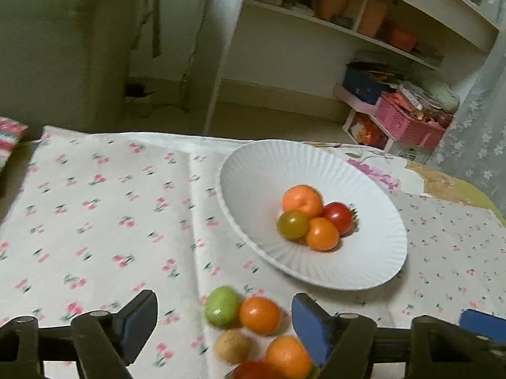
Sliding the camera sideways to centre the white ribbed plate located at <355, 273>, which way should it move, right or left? Right.
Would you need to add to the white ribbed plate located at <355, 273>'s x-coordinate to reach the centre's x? No.
